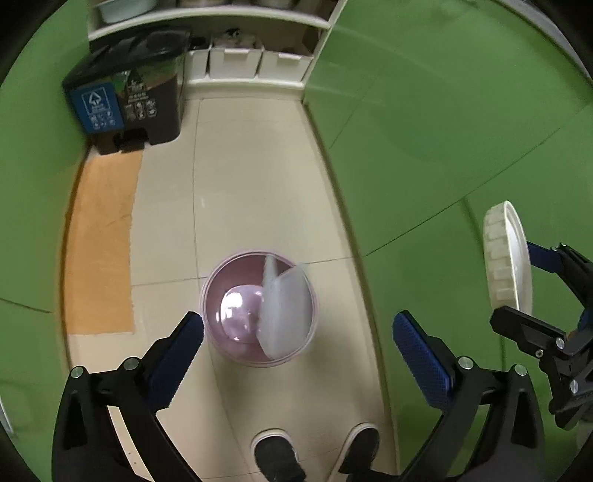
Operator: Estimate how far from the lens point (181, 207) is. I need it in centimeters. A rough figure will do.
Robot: 60
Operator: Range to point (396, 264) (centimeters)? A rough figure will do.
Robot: 52
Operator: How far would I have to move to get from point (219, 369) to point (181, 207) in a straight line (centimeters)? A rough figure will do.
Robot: 46
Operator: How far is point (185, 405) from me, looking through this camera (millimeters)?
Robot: 430
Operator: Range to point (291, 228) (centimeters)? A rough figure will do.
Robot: 68
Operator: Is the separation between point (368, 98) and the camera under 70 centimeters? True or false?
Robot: true
